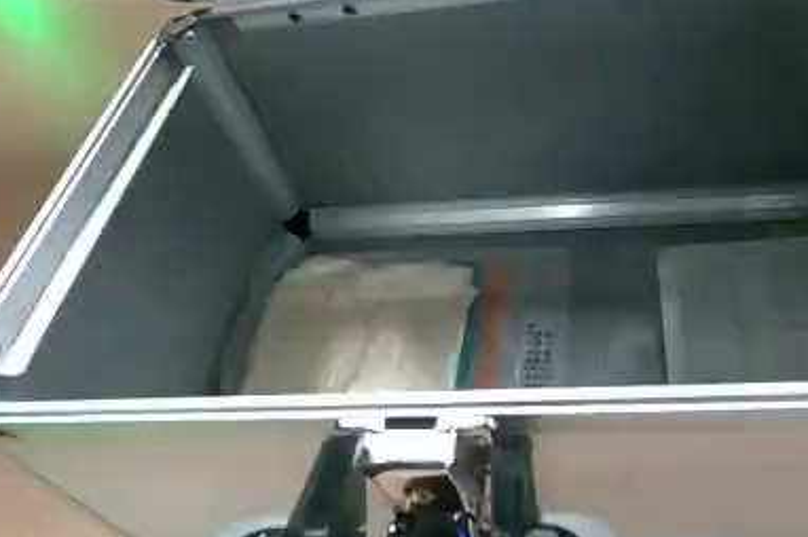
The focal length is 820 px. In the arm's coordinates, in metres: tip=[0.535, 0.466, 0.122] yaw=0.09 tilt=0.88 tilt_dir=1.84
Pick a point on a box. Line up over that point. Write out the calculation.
Box: at (432, 322)
Going straight down, the gripper lands at: (431, 474)
Error right in the picture ~ -0.032 m
Error up in the picture ~ 0.107 m
Picture right, in the arm's axes = (cos(yaw), sin(yaw)) = (cos(0.09), sin(0.09)) = (0.996, 0.090)
Picture up, in the arm's axes = (-sin(yaw), cos(yaw)) = (-0.090, 0.996)
Move = error right * picture right + error up * picture up = -0.032 * (0.996, 0.090) + 0.107 * (-0.090, 0.996) = (-0.042, 0.104) m
New position = tip + move = (0.535, 0.466) + (-0.042, 0.104) = (0.493, 0.570) m
Length of the move = sqrt((-0.042)**2 + 0.104**2) = 0.112 m
Lined up before the move (within 0.02 m)? 0.112 >= 0.02, so no
